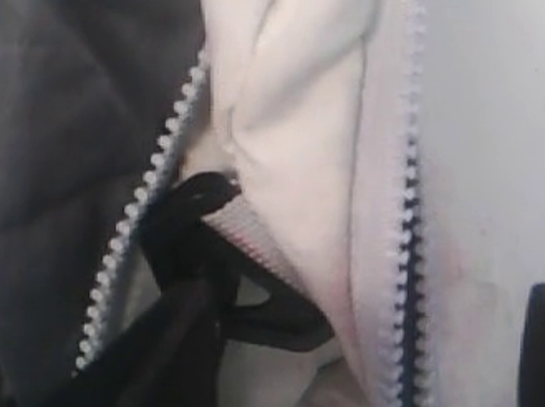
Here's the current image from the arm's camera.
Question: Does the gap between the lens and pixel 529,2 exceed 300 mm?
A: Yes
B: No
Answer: B: No

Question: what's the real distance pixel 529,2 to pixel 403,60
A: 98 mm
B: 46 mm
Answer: A: 98 mm

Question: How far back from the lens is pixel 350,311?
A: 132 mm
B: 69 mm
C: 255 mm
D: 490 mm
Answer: A: 132 mm

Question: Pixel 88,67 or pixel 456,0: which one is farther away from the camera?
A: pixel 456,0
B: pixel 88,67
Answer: A: pixel 456,0

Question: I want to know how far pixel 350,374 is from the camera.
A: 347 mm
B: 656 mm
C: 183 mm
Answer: C: 183 mm

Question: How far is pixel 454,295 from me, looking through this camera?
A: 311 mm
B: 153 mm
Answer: B: 153 mm

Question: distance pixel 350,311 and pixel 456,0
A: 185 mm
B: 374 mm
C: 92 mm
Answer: C: 92 mm

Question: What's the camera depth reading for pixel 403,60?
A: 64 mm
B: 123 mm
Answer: B: 123 mm

